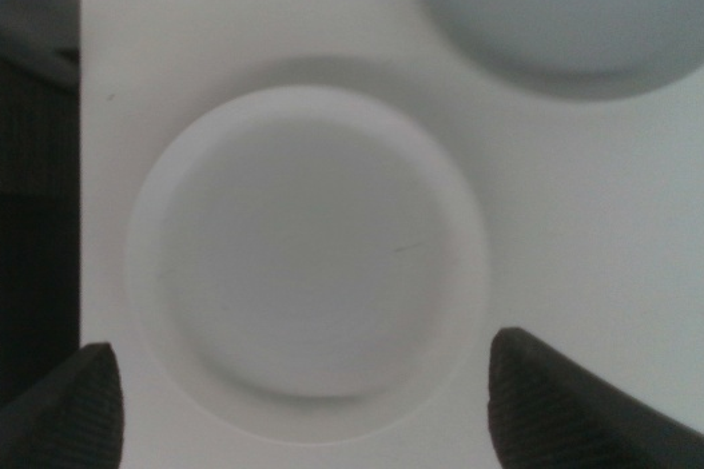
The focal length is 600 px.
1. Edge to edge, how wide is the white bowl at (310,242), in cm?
19.5 centimeters
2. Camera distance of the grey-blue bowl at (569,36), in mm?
323 millimeters
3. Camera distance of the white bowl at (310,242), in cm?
33.2 centimeters
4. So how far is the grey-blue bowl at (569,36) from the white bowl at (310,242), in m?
0.176 meters
